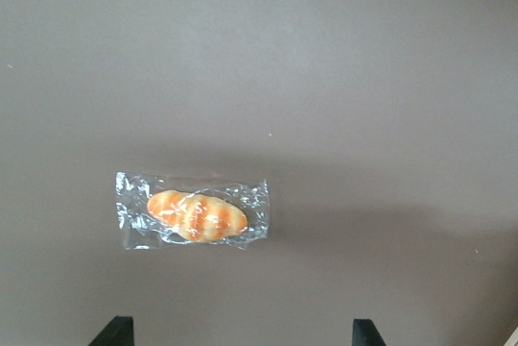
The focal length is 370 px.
> how far to the roll at (196, 214) from the fingertips
Answer in a sentence.
Distance from the claw tips to the roll at (196, 214) is estimated at 33.0 centimetres.
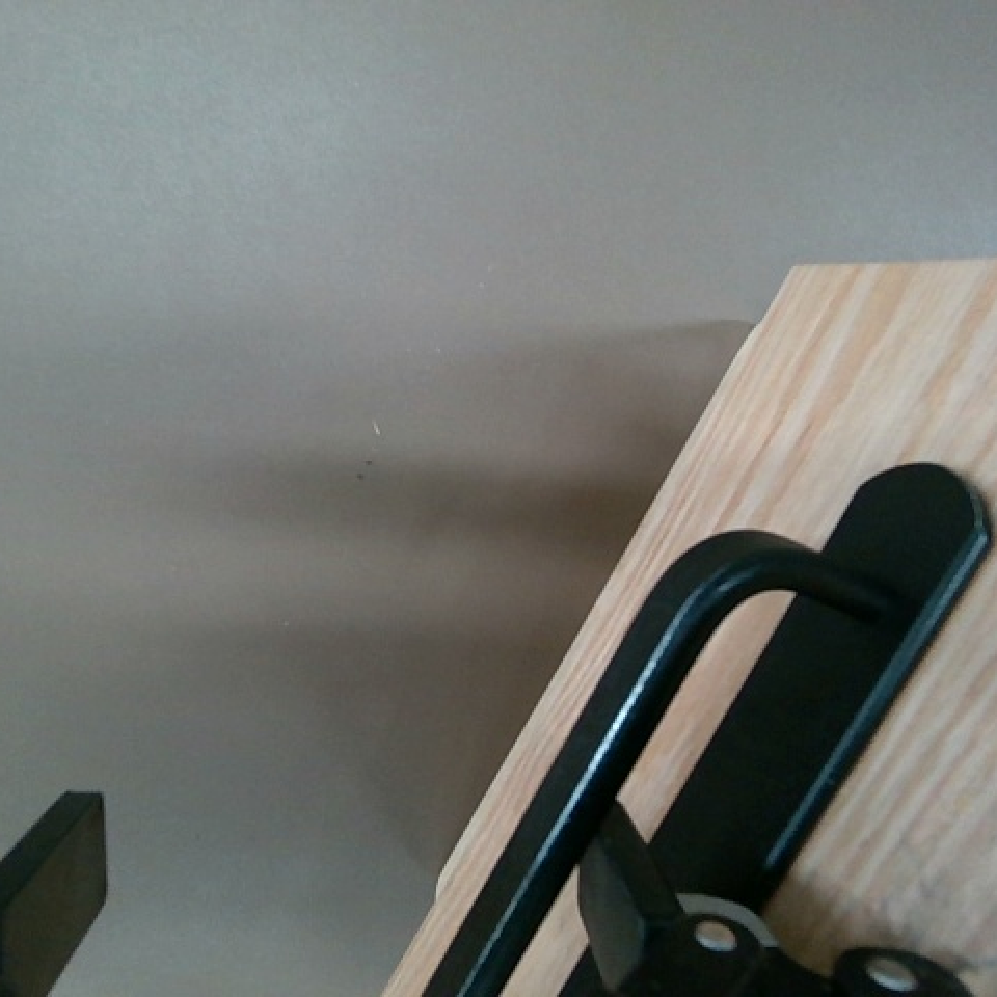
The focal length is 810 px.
> how far to the black bar handle at (636, 748) from the fingertips
Answer in a sentence.
Distance from the claw tips to the black bar handle at (636, 748) is estimated at 6.4 centimetres.
